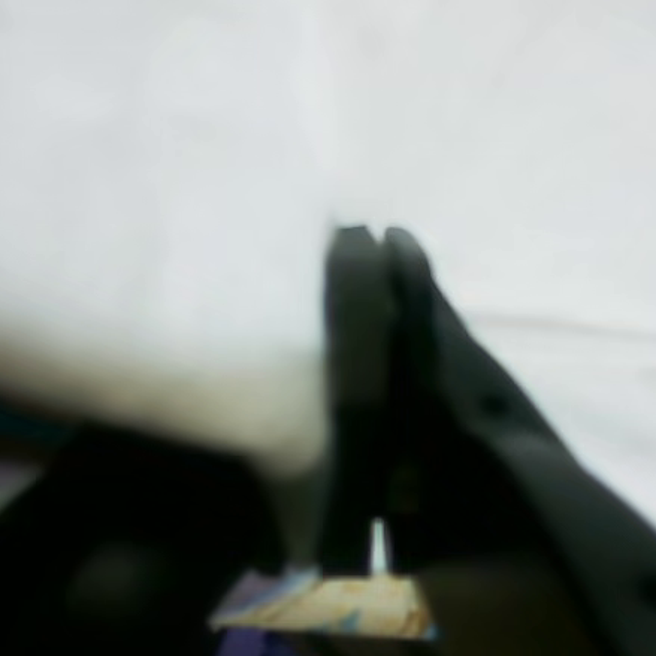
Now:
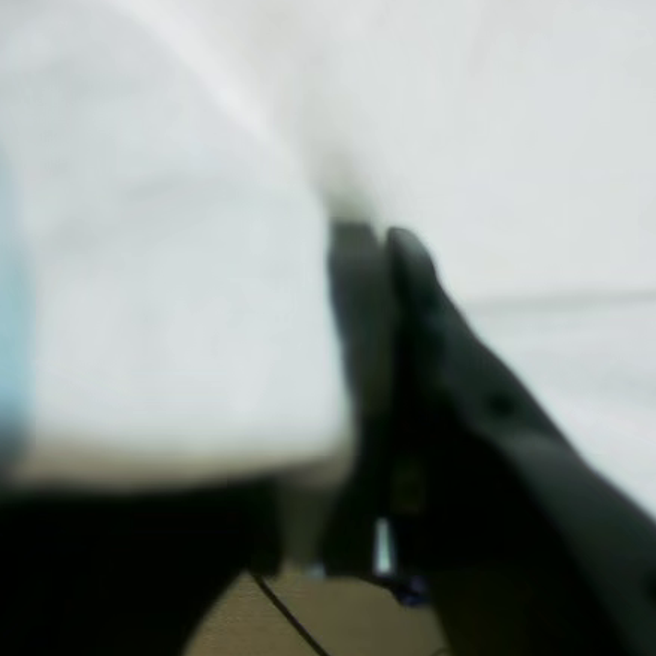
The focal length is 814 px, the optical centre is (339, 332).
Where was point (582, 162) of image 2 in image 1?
[479, 236]
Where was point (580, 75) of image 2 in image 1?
[487, 151]
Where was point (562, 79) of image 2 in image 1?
[471, 152]
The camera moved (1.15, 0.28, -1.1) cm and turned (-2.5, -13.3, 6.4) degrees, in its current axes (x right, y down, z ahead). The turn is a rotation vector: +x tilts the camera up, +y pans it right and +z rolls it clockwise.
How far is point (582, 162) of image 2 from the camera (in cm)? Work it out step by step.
Same point in image 1: (479, 236)
Lens distortion: small
Corrected for the turn = (479, 236) rotated by (2.5, 13.3, -6.4) degrees = (672, 164)
Parallax in x = 672 − 582 = 90 px
Pixels from centre = 672 − 339 = 333 px
Depth = (focal length × move right − pixels from centre × move ahead) ÷ parallax = (814 × 1.15 − 333 × (-1.1)) ÷ 90 = (936.1 − (-366.3)) ÷ 90 = 1302.4 ÷ 90 = 14.5 cm
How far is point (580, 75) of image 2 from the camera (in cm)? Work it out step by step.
Same point in image 1: (487, 151)
Lens distortion: small
Corrected for the turn = (487, 151) rotated by (2.5, 13.3, -6.4) degrees = (672, 71)
Parallax in x = 672 − 580 = 92 px
Pixels from centre = 672 − 339 = 333 px
Depth = (focal length × move right − pixels from centre × move ahead) ÷ parallax = (814 × 1.15 − 333 × (-1.1)) ÷ 92 = (936.1 − (-366.3)) ÷ 92 = 1302.4 ÷ 92 = 14.2 cm
